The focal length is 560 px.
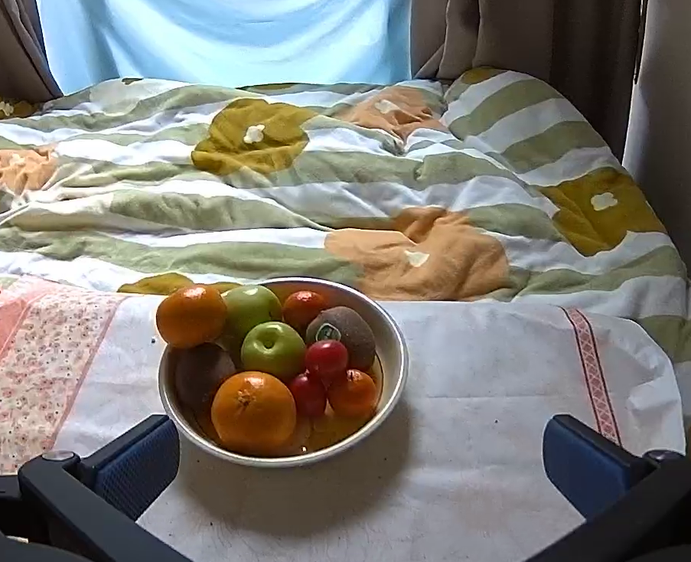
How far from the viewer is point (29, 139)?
124.5 cm

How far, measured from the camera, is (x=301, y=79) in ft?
5.302

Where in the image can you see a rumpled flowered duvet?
[196, 183]

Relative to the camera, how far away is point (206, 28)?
1.545m

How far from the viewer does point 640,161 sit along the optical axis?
1.343 meters

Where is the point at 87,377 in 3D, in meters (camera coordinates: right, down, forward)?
(-0.237, 0.088, 0.482)

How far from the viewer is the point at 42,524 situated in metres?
0.076

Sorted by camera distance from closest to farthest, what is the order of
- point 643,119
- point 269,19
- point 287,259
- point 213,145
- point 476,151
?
1. point 287,259
2. point 476,151
3. point 213,145
4. point 643,119
5. point 269,19

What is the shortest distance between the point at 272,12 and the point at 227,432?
1.437 m

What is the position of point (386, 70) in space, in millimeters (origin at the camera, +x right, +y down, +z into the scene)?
(117, -614, 1591)

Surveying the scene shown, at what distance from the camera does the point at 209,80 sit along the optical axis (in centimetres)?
162.6

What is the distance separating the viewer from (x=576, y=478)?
110 mm

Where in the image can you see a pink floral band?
(35, 374)

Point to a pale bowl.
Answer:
(396, 344)

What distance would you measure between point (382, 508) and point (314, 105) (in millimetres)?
1097

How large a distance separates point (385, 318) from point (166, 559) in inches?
16.68

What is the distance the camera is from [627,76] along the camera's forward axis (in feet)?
4.294

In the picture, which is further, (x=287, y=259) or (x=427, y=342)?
(x=287, y=259)

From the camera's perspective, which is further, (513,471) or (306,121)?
(306,121)

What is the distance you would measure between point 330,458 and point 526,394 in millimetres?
171

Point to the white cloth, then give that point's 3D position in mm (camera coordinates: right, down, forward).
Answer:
(479,428), at (105, 116, 431)
